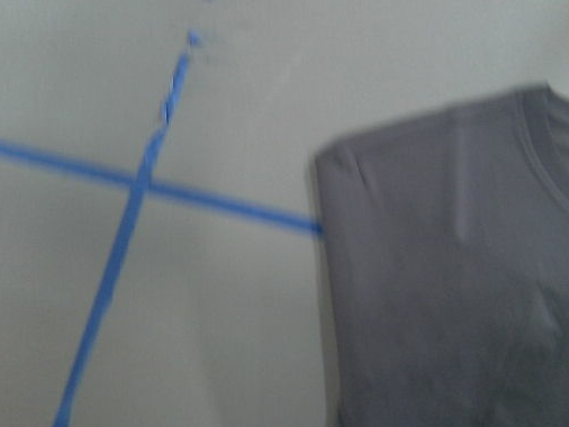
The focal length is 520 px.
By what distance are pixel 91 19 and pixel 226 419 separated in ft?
0.930

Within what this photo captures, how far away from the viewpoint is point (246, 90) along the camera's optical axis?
36.6 centimetres

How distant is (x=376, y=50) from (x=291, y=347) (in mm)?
220

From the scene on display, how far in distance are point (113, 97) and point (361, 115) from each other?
17.1cm

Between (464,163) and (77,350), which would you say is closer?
(77,350)

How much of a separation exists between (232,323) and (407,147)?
16.9cm

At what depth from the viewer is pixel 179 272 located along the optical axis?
329 millimetres

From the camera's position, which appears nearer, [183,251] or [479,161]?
[183,251]

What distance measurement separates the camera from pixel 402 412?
314 mm

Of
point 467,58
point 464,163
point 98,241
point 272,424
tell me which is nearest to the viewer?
point 272,424

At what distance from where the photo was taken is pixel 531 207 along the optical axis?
351 millimetres

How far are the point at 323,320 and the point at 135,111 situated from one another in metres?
0.186

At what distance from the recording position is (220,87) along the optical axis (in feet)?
1.197

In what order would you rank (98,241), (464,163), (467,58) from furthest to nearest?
(467,58) → (464,163) → (98,241)

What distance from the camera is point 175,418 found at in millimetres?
306

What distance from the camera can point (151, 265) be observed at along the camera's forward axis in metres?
0.329

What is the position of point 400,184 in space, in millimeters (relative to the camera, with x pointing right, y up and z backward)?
(79, 19, -354)

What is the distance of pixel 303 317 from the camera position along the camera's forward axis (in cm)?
32.8

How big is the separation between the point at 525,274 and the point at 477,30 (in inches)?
7.35

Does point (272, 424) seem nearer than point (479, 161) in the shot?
Yes

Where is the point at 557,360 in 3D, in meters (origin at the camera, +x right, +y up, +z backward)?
(0.175, -0.094, -0.332)

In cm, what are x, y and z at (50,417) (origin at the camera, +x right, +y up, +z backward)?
(-13.5, -11.8, -30.1)

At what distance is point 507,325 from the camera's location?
332mm
